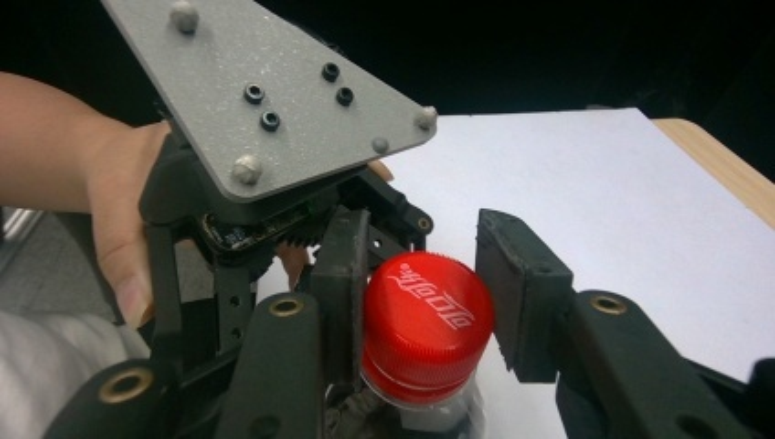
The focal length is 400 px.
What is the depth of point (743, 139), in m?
1.293
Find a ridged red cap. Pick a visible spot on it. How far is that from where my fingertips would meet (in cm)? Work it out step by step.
Where the fingertips would meet: at (418, 242), depth ≈ 11.2 cm
Ridged red cap: at (424, 324), depth ≈ 9.4 cm
Ahead = object depth - fingertip depth = 9.4 - 11.2 = -1.8 cm
Right of the fingertips ≈ 0.0 cm
Down from the fingertips ≈ 1.8 cm
Total distance = √(ahead² + right² + down²) = √((-1.8)² + 0.0² + 1.8²) = 2.5 cm
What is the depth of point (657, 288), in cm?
33.5
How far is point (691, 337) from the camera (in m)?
0.304
